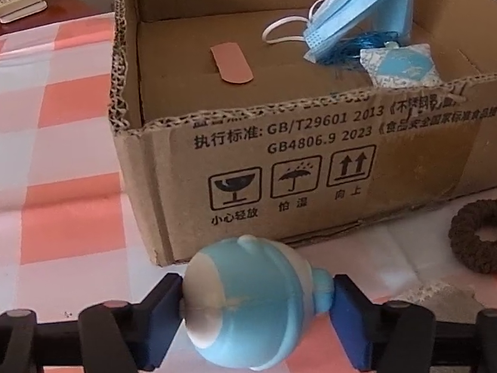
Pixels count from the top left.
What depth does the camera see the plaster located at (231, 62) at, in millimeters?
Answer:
291 mm
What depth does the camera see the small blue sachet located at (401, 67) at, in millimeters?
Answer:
250 mm
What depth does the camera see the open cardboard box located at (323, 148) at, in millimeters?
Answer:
168 mm
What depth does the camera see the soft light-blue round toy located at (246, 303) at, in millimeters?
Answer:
129 mm
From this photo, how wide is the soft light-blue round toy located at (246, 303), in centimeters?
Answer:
4.3 cm
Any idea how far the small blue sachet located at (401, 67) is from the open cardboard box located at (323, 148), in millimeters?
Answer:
114 mm
